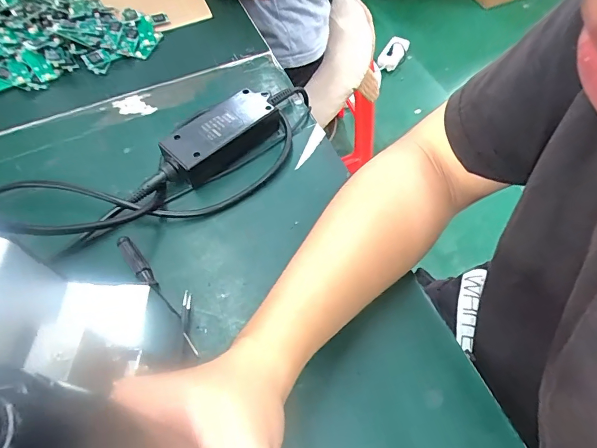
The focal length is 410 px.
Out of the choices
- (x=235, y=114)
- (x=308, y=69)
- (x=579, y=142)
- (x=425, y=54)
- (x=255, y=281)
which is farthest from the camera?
(x=425, y=54)

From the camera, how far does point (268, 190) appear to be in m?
0.402

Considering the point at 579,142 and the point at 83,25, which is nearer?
the point at 579,142

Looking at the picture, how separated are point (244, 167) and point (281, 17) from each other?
43.8cm

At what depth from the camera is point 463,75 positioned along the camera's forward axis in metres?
1.671

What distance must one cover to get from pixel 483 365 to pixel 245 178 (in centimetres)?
28.2

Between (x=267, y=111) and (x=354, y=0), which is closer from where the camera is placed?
(x=267, y=111)

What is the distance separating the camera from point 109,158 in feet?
1.441

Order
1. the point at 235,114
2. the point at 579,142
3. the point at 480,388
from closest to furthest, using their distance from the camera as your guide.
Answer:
the point at 579,142, the point at 480,388, the point at 235,114

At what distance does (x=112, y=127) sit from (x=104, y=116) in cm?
2.2

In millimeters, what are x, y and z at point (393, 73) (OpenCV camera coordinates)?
(368, -585, 1577)

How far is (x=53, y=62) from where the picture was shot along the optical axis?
1.598 feet

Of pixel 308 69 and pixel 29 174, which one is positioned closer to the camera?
pixel 29 174

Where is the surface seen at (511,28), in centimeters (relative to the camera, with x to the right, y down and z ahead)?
(90.1, -82.7, 171.9)

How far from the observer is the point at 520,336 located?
304 mm

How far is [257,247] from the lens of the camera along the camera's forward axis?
1.223 ft

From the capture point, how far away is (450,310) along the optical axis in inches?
18.40

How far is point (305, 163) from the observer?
0.419m

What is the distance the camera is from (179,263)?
14.51 inches

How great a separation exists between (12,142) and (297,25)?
0.501m

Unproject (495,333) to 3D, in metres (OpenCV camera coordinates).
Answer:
(0.160, 0.089, 0.331)

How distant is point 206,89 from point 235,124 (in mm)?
108

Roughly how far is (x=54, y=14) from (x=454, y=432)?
633mm
